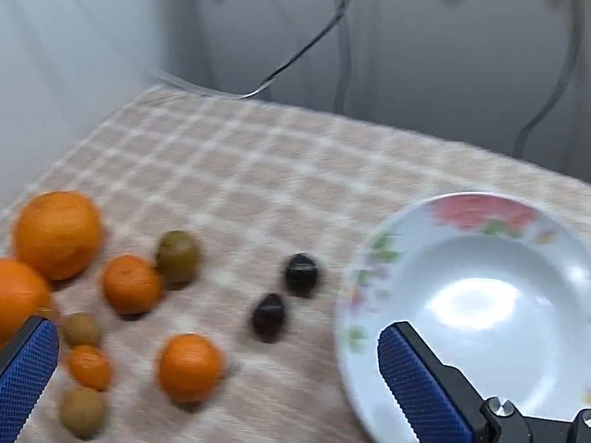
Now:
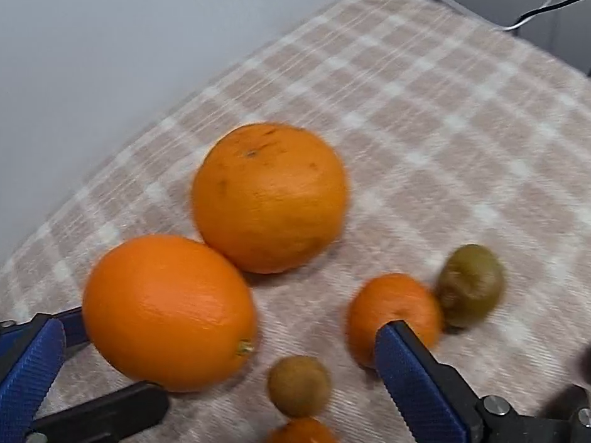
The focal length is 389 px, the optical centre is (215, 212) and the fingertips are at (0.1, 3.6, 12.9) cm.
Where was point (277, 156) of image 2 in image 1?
[51, 205]
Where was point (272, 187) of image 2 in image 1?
[47, 221]
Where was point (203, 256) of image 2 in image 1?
[13, 266]
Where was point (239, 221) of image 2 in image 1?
[30, 242]
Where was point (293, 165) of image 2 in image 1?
[59, 208]
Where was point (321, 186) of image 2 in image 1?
[77, 216]
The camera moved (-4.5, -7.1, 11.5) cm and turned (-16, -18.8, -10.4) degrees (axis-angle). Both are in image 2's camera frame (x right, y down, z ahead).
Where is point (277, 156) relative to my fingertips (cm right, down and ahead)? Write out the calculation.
Same point in image 1: (51, 205)
Lens distortion: too large to triangulate
Depth by eye ≈ 15.5 cm
Right of the camera = (x - centre x) · depth / focal length = (277 - 215) · 15.5 / 389 = 2.5 cm
Down from the camera = (y - centre y) · depth / focal length = (156 - 212) · 15.5 / 389 = -2.2 cm
From the fingertips = (right, down, depth) - fingertips = (2.5, -2.2, 15.5) - (0.1, 3.6, 12.9) = (2.4, -5.8, 2.6) cm
Would the fingertips close on that exact spot? no
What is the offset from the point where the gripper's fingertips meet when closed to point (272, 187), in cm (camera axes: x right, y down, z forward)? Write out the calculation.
Same point in image 1: (47, 221)
Lens distortion: small
Corrected for the turn = (47, 221) rotated by (16, 18.8, 10.4) degrees = (191, 95)
Parallax in y = 95 - 187 = -92 px
Pixels from centre = 95 - 212 = -117 px
Depth = (focal length · move down - pixels from centre · move ahead) / parallax = (389 · (-7.1) - (-117) · 11.5) / (-92) = (-2761.9 - (-1345.5)) / (-92) = -1416.4 / (-92) = 15.4 cm
Right of the camera = (x - centre x) · depth / focal length = (272 - 215) · 15.4 / 389 = 2.3 cm
Down from the camera = (y - centre y) · depth / focal length = (187 - 212) · 15.4 / 389 = -1.0 cm
From the fingertips = (right, down, depth) - fingertips = (2.3, -1.0, 15.4) - (0.1, 3.6, 12.9) = (2.2, -4.6, 2.5) cm
Would the fingertips close on that exact spot? no
